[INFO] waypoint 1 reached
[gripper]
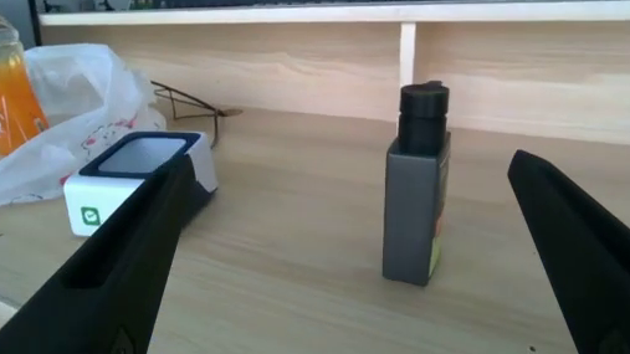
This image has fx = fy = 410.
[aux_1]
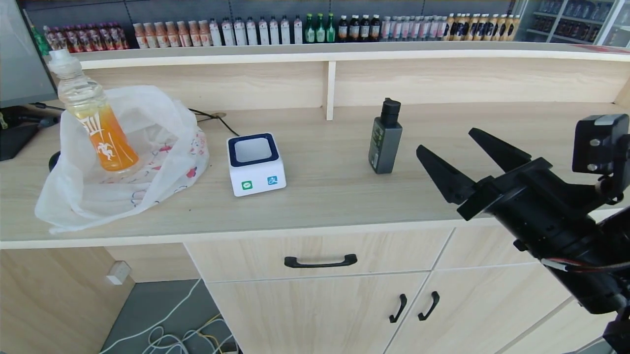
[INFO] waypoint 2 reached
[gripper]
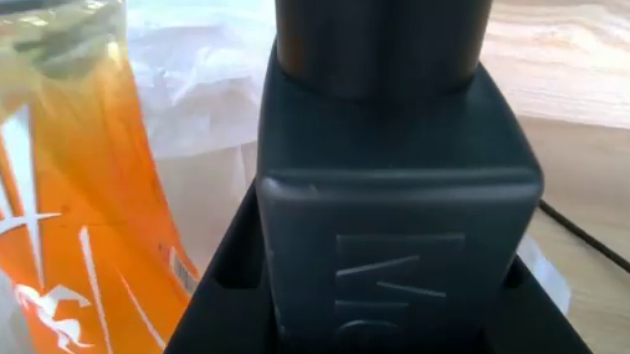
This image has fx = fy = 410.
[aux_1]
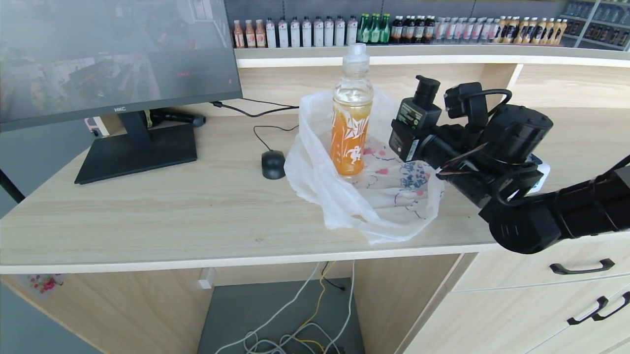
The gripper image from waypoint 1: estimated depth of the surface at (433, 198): 26.0 cm
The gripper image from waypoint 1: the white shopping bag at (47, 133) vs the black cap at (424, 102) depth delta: 21.9 cm
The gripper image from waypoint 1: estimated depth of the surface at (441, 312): 27.1 cm
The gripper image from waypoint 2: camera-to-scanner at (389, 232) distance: 5.4 cm
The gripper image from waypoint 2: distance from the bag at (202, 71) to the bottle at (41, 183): 11.3 cm
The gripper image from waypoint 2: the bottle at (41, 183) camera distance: 11.2 cm
